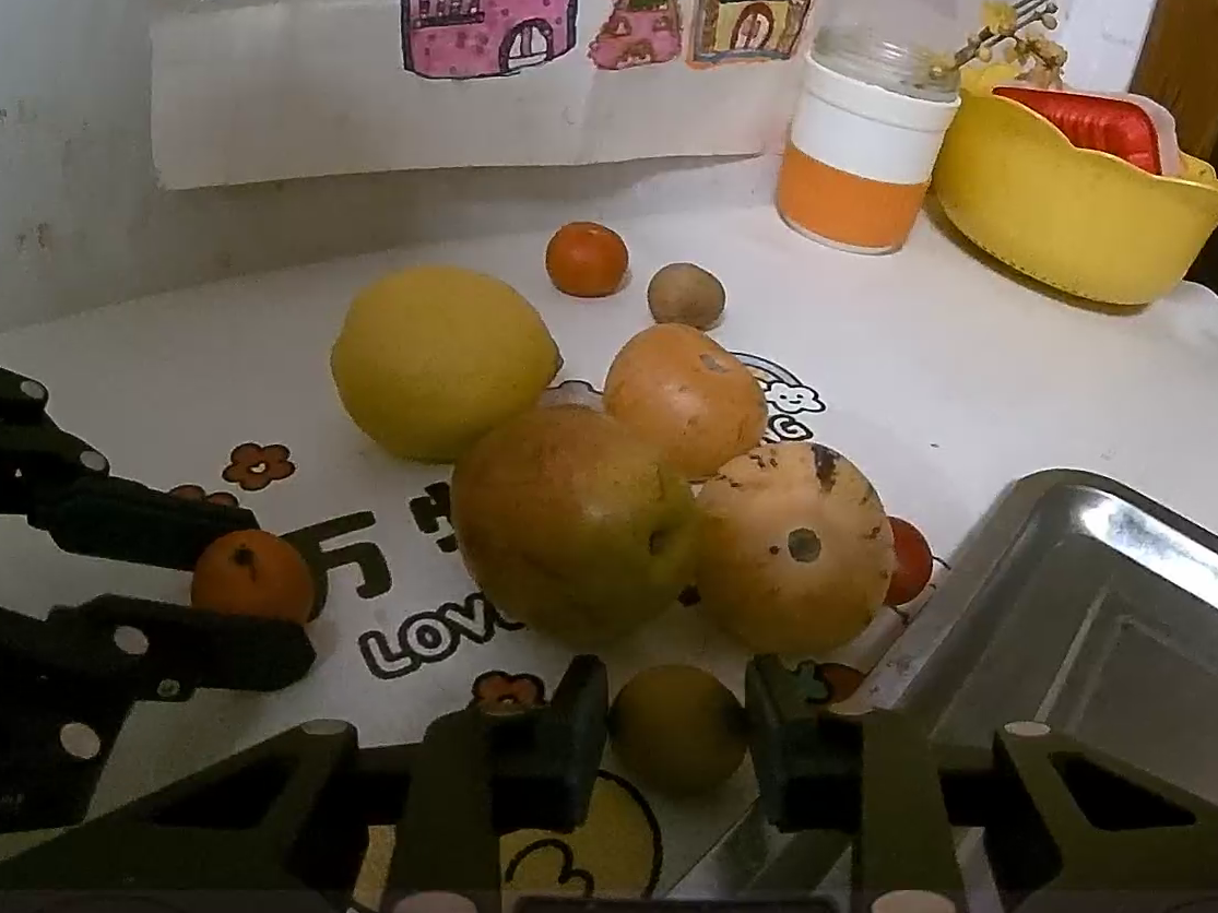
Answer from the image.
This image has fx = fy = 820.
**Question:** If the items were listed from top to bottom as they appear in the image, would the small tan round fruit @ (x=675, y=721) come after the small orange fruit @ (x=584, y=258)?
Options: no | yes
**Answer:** yes

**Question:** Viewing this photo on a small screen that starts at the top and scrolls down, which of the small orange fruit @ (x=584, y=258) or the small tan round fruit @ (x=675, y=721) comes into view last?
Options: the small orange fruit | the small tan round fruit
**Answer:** the small tan round fruit

